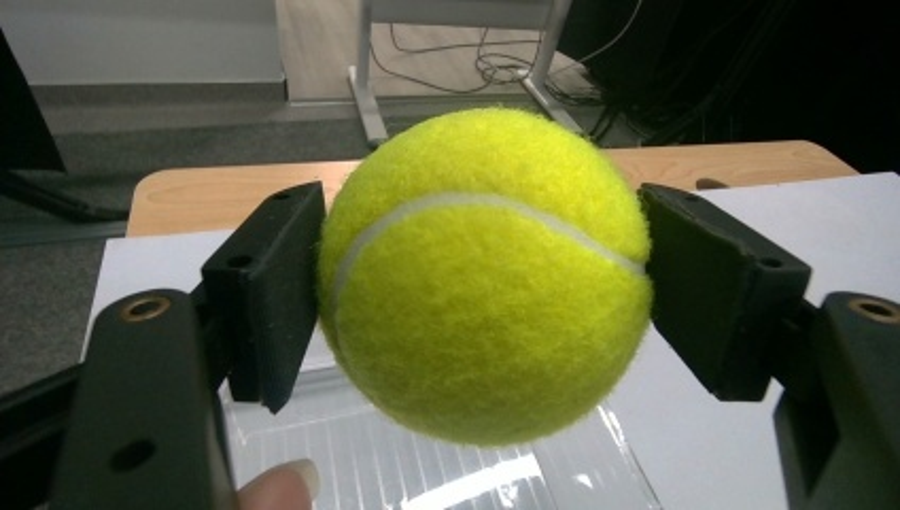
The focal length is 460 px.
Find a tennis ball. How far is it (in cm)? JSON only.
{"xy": [485, 294], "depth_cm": 8.0}
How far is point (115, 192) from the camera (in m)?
1.254
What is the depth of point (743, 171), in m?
0.542
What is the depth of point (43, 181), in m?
1.240
